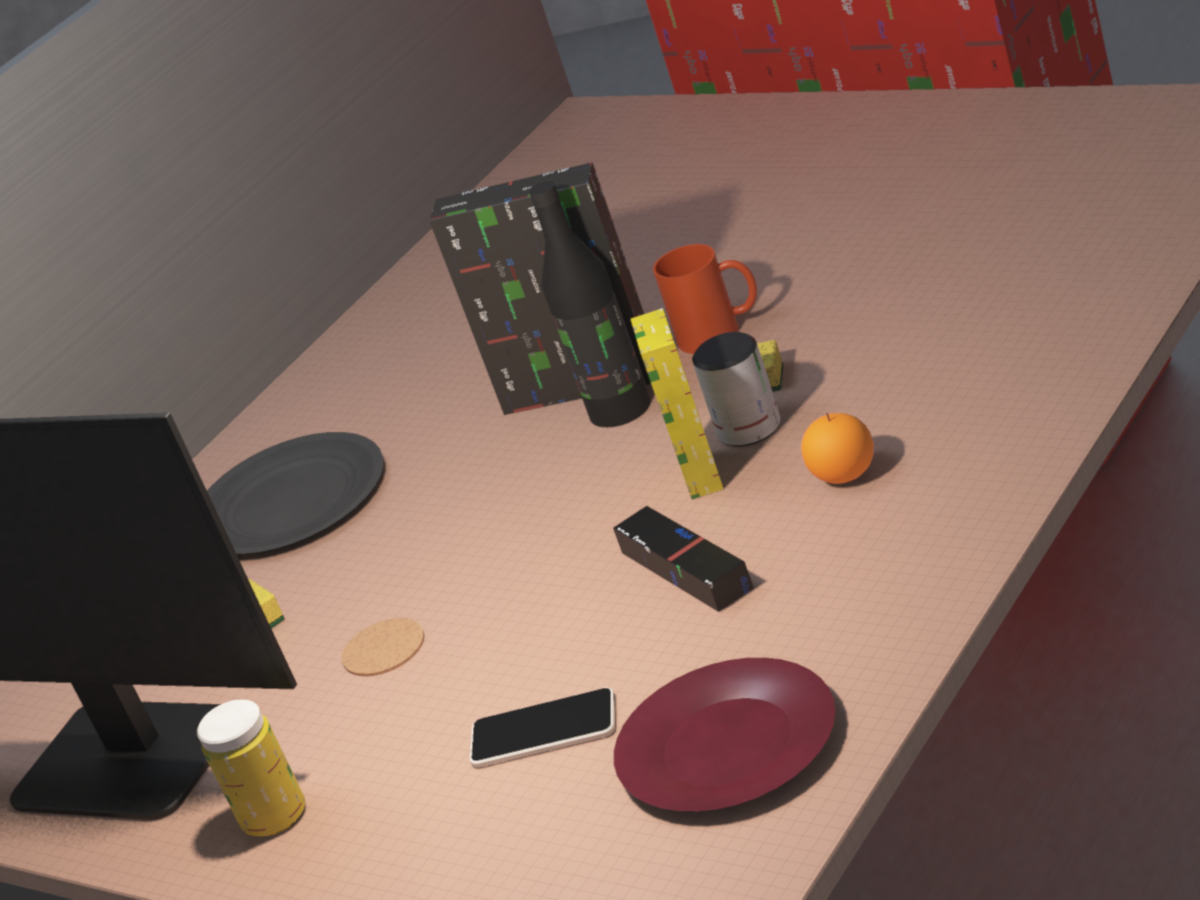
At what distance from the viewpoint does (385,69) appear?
336.2 centimetres

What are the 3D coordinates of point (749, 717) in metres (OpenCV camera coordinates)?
(0.142, 0.254, 2.334)

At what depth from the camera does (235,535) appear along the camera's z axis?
114.19 inches

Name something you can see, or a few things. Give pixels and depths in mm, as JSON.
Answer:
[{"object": "plate", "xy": [724, 734], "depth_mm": 2324}, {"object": "bottle", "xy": [588, 319], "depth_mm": 2786}]

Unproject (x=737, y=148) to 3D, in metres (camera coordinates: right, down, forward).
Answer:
(0.189, -0.414, 3.381)

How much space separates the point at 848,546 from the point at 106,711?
79.0 centimetres

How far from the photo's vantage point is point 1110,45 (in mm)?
4942

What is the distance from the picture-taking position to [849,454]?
258.0 centimetres

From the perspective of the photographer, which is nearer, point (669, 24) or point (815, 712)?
point (815, 712)

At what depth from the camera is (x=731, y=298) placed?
303.4 centimetres

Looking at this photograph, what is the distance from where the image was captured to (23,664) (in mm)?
2554

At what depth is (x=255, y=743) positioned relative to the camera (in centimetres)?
236.0

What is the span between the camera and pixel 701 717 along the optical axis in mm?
2356

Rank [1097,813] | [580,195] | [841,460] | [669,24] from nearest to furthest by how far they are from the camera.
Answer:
[841,460] → [580,195] → [1097,813] → [669,24]

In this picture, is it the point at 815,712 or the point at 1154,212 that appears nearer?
the point at 815,712

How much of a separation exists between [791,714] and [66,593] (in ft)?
2.41

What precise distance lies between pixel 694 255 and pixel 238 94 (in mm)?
640

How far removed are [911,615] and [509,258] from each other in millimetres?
715
